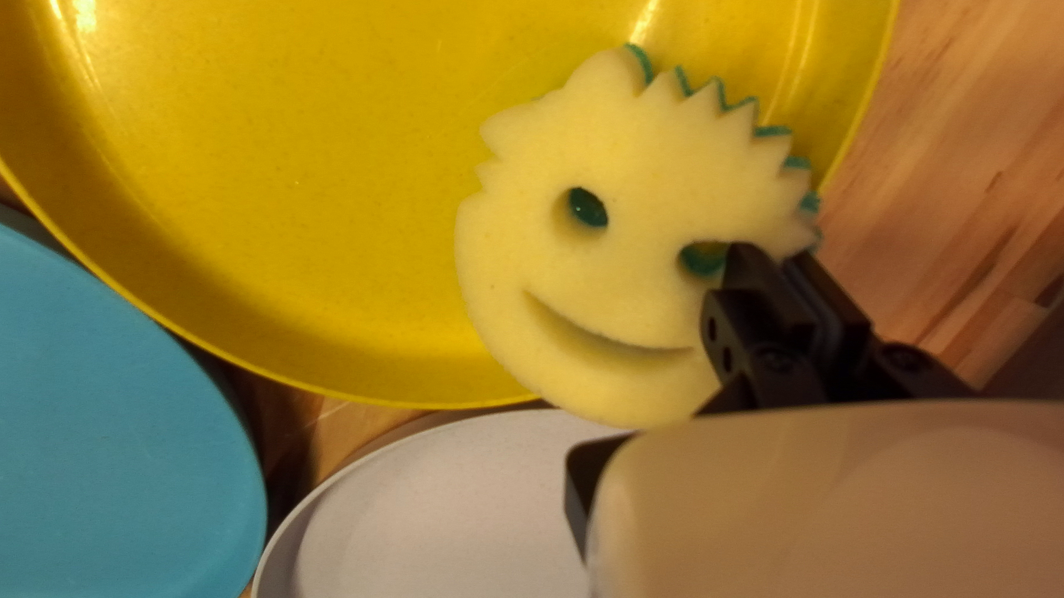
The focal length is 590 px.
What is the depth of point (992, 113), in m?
0.207
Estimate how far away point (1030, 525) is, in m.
0.064
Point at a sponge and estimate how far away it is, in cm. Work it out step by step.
Position in the image: (633, 199)
Endpoints: (517, 380), (718, 79)
Apparent size = sqrt((718 - 517)**2 + (380 - 79)**2) = 362 px
Actual size ~ 9.8 cm
Distance from the camera = focal length * actual size / apparent size = 590 * 9.8 / 362 = 16.0 cm
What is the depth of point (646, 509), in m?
0.068
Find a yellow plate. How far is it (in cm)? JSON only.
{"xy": [278, 199], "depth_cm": 19.2}
